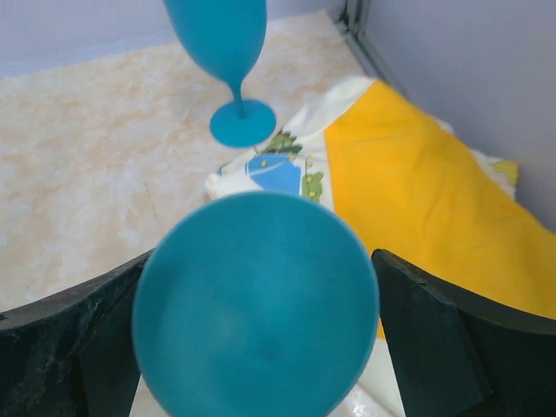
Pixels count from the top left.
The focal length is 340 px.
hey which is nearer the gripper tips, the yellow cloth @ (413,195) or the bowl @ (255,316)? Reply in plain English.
Should be the bowl.

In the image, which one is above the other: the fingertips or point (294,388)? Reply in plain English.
The fingertips appear above point (294,388) in the image.

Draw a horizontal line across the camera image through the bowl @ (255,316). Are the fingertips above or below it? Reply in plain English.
The fingertips appear above the bowl @ (255,316) in the camera image.

